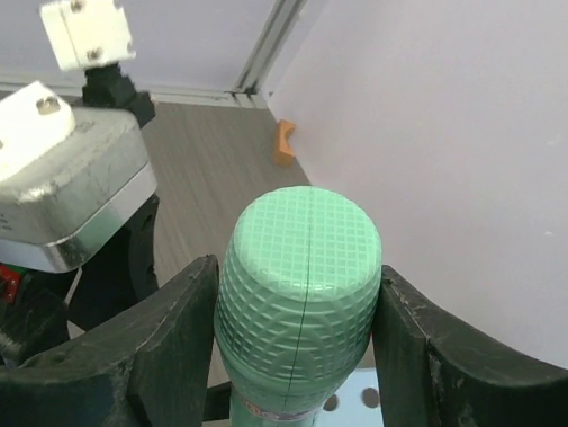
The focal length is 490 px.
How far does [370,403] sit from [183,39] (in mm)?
566

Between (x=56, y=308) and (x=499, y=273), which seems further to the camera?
(x=499, y=273)

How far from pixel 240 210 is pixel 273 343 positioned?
0.519m

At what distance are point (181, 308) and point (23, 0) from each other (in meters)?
0.631

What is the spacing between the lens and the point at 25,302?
0.503 ft

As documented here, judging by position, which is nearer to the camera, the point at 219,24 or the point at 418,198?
the point at 418,198

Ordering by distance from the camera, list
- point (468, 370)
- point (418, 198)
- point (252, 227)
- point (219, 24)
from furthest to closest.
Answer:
1. point (219, 24)
2. point (418, 198)
3. point (252, 227)
4. point (468, 370)

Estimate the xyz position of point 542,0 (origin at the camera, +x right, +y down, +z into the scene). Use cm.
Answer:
(25.2, -20.7, 46.2)

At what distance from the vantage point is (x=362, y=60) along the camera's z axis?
0.650 m

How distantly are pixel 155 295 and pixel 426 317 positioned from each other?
0.198ft

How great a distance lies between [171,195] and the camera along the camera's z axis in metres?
0.593

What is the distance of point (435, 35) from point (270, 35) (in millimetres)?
297

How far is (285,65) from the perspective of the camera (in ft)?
2.563

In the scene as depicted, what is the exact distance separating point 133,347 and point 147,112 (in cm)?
8.2

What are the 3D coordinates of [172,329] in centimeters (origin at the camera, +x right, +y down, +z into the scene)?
(-2.1, 2.2, 9.2)

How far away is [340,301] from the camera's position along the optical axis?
109 mm

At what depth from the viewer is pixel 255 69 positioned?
32.04 inches

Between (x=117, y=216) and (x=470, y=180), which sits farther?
(x=470, y=180)

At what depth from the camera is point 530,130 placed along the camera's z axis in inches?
18.87

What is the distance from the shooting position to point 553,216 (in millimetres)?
466

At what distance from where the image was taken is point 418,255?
0.596 m

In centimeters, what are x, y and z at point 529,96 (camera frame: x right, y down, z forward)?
(24.7, -11.8, 47.9)

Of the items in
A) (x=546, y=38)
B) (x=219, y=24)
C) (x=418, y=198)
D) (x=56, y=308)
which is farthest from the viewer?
(x=219, y=24)
